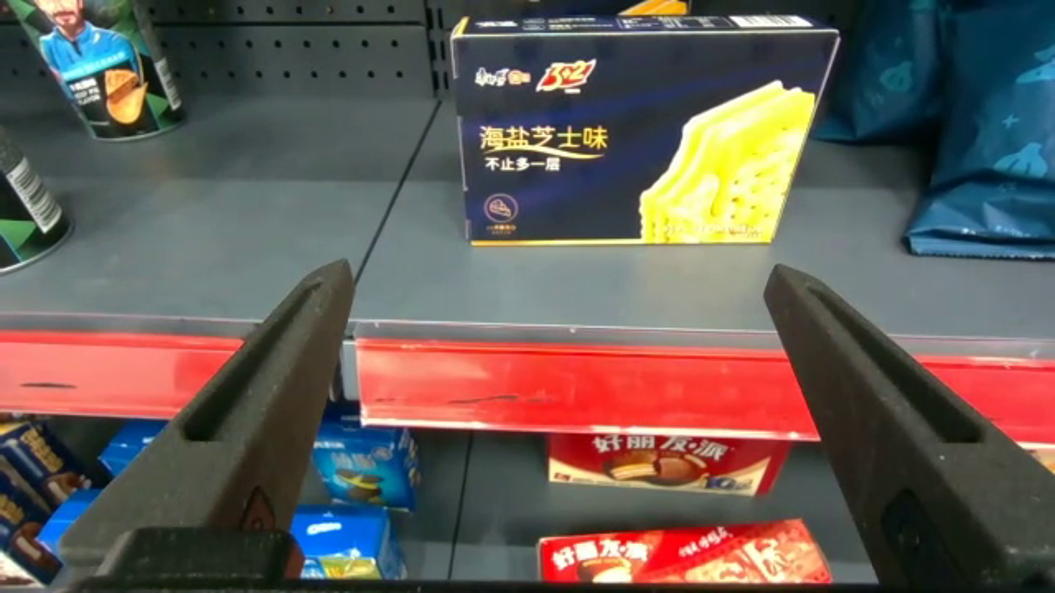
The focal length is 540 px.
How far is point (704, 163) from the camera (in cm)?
27.3
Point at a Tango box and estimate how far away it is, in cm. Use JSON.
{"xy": [722, 466], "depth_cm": 60.2}
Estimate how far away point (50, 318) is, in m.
0.25
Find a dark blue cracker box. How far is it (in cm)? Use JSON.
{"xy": [635, 116], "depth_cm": 26.1}
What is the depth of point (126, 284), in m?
0.27
